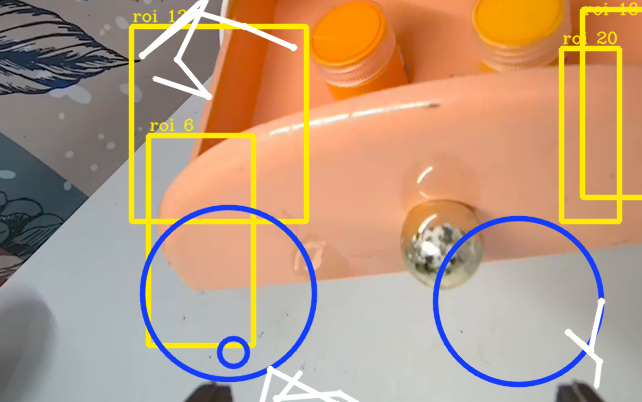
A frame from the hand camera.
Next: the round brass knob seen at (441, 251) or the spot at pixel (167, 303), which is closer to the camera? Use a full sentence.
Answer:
Weighing the round brass knob seen at (441, 251) against the spot at pixel (167, 303) for camera distance, the nearer is the round brass knob seen at (441, 251).
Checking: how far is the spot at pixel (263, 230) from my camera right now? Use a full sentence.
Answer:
The photo places the spot at pixel (263, 230) at a depth of 14.9 cm.
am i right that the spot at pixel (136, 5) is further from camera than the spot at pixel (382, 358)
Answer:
Yep.
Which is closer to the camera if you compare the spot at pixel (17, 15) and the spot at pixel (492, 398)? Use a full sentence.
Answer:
In this photo, of the spot at pixel (17, 15) and the spot at pixel (492, 398), the one closer to the camera is the spot at pixel (492, 398).
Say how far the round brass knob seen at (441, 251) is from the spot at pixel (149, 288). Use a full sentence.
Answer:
A string stretched from the round brass knob seen at (441, 251) to the spot at pixel (149, 288) would measure 37.3 cm.
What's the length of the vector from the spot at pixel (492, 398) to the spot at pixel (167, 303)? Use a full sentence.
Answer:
The 3D distance between the spot at pixel (492, 398) and the spot at pixel (167, 303) comes to 26.8 cm.
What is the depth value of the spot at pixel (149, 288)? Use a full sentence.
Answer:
From the viewpoint of this photo, the spot at pixel (149, 288) is 45.3 cm away.
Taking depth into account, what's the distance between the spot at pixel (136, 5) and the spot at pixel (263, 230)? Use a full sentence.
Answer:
The actual distance between the spot at pixel (136, 5) and the spot at pixel (263, 230) is close to 50.0 cm.
